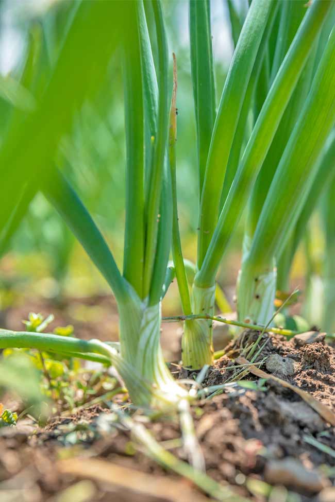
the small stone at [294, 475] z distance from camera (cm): 32.2
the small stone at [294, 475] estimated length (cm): 3.0
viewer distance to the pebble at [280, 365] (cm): 42.3
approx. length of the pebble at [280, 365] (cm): 1.8
